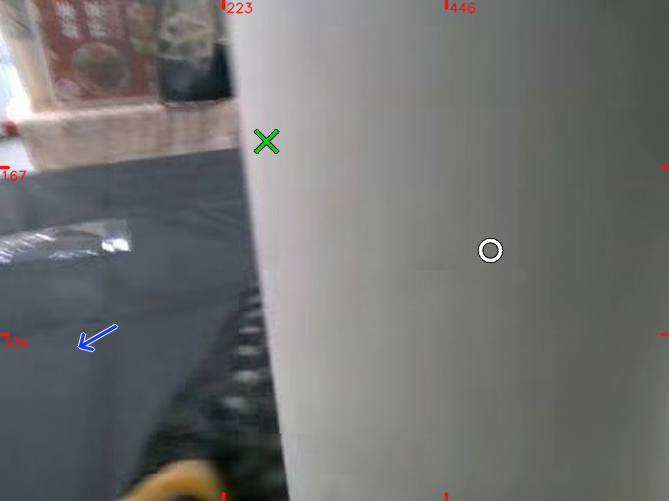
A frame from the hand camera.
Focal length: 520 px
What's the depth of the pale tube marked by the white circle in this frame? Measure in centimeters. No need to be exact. 4 centimetres.
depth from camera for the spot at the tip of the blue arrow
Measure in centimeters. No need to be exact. 33 centimetres.
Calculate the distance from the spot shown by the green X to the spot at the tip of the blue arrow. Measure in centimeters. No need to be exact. 32 centimetres.
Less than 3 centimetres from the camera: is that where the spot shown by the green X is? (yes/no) No.
